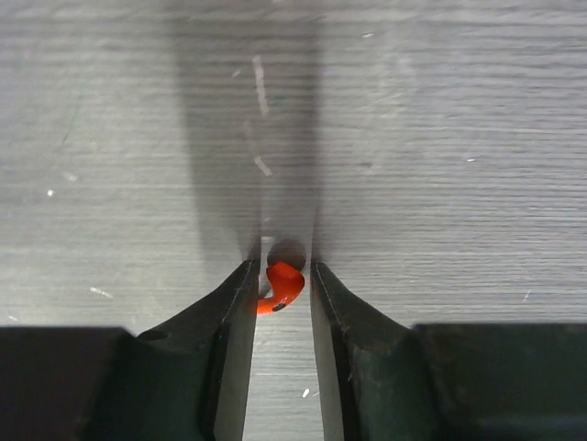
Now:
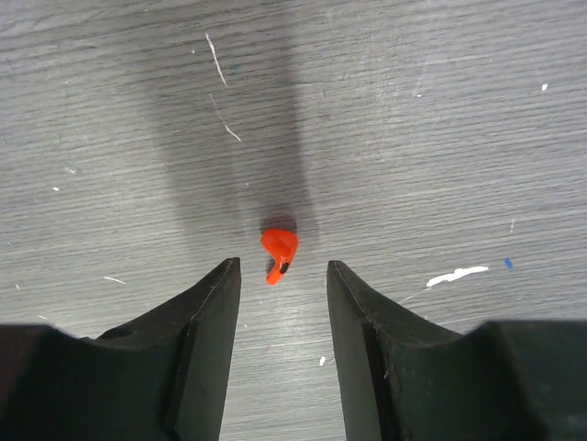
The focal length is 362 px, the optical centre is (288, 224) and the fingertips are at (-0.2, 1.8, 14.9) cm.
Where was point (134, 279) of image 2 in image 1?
[123, 295]
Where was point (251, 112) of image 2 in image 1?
[287, 148]
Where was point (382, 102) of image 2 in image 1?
[429, 160]
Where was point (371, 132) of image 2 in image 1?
[411, 188]
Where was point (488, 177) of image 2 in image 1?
[516, 248]
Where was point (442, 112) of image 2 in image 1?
[489, 180]
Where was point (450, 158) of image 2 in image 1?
[484, 225]
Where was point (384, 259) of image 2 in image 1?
[392, 309]
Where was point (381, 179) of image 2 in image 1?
[408, 235]
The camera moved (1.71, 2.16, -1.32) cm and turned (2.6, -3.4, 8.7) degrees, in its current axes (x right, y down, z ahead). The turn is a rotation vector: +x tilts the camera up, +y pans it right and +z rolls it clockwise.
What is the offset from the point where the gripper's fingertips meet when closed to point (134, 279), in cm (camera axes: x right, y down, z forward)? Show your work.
Same point in image 1: (123, 295)
Lens distortion: small
With the camera's turn undone = (123, 295) rotated by (-2.6, 3.4, -8.7) degrees = (160, 333)
Parallax in y = 333 - 279 = 54 px
Pixels from centre = 333 - 224 = 109 px
Depth = (focal length * move down - pixels from centre * move ahead) / parallax = (362 * 2.16 - 109 * (-1.32)) / 54 = (781.92 - (-143.88)) / 54 = 925.8 / 54 = 17.1 cm
Right of the camera = (x - centre x) * depth / focal length = (134 - 288) * 17.1 / 362 = -7.3 cm
Down from the camera = (y - centre y) * depth / focal length = (279 - 224) * 17.1 / 362 = 2.6 cm
From the fingertips = (right, down, depth) - fingertips = (-7.3, 2.6, 17.1) - (-0.2, 1.8, 14.9) = (-7.1, 0.8, 2.2) cm
Between the fingers? no
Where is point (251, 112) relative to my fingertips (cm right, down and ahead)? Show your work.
Same point in image 1: (287, 148)
Lens distortion: small
With the camera's turn undone = (287, 148) rotated by (-2.6, 3.4, -8.7) degrees = (298, 164)
Parallax in y = 164 - 112 = 52 px
Pixels from centre = 164 - 224 = -60 px
Depth = (focal length * move down - pixels from centre * move ahead) / parallax = (362 * 2.16 - (-60) * (-1.32)) / 52 = (781.92 - 79.2) / 52 = 702.72 / 52 = 13.5 cm
Right of the camera = (x - centre x) * depth / focal length = (251 - 288) * 13.5 / 362 = -1.4 cm
Down from the camera = (y - centre y) * depth / focal length = (112 - 224) * 13.5 / 362 = -4.2 cm
From the fingertips = (right, down, depth) - fingertips = (-1.4, -4.2, 13.5) - (-0.2, 1.8, 14.9) = (-1.2, -6.0, -1.4) cm
Between the fingers? no
